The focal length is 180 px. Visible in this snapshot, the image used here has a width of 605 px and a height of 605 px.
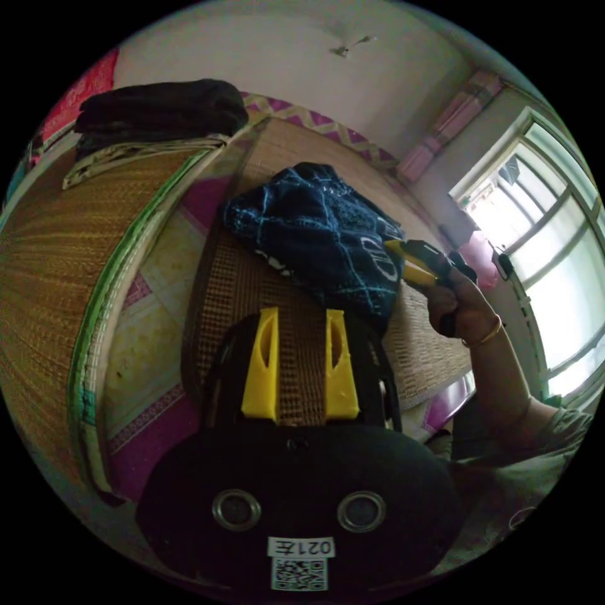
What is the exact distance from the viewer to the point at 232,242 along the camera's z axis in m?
0.246

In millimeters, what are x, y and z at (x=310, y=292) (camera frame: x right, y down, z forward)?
(6, -24, 251)

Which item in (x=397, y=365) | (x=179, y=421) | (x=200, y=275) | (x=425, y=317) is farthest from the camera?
(x=425, y=317)

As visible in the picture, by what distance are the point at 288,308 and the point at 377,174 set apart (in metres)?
1.599

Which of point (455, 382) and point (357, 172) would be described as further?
point (357, 172)

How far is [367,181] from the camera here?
32.96 inches

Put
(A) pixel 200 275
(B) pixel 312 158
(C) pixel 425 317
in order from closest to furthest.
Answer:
(A) pixel 200 275 → (C) pixel 425 317 → (B) pixel 312 158

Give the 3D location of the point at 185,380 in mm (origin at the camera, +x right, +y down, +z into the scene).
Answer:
(-130, 76, 156)

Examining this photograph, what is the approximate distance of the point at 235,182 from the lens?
0.324 m

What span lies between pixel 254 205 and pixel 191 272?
141 mm

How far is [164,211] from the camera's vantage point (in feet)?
0.714

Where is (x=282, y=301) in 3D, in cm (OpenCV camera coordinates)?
(-3.2, -1.1, 23.9)

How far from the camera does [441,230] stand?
1.377 metres

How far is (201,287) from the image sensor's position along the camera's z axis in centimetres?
19.8

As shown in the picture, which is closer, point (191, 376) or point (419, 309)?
point (191, 376)

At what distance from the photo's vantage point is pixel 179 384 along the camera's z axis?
15.2 cm

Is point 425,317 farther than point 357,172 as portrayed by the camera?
No

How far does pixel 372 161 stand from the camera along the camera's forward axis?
65.23 inches

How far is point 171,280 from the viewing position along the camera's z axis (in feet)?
0.648

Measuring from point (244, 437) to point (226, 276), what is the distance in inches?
8.18

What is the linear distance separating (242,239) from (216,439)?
255mm

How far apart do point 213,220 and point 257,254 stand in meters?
0.118

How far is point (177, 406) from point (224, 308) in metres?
0.125
